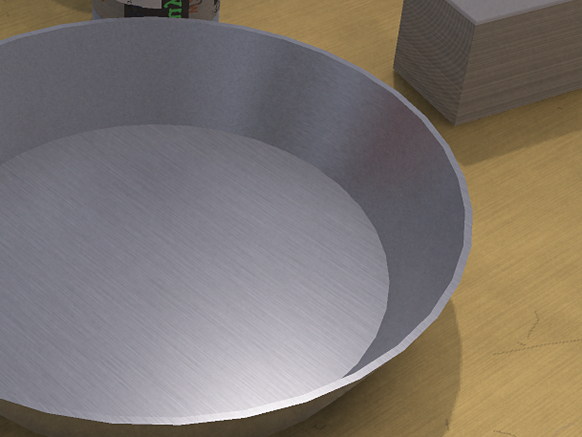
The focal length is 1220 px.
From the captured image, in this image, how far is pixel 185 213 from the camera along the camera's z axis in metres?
0.521

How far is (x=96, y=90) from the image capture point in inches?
21.97

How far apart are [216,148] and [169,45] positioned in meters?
0.052

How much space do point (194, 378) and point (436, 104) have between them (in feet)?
0.708

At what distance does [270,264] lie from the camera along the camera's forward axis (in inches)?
19.75

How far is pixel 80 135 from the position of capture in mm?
557

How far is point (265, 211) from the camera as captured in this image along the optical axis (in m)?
0.527

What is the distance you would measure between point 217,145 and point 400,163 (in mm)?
90

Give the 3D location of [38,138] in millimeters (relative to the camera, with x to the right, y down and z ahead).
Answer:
(-113, -36, 548)

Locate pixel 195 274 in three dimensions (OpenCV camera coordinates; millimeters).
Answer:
(-38, 23, 493)

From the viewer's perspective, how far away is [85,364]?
1.484 ft

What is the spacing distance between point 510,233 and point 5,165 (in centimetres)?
22.3

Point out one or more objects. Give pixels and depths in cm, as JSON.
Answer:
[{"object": "pan", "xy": [157, 225], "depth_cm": 51.4}]

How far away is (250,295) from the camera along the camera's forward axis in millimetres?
487

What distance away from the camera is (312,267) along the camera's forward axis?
19.78 inches
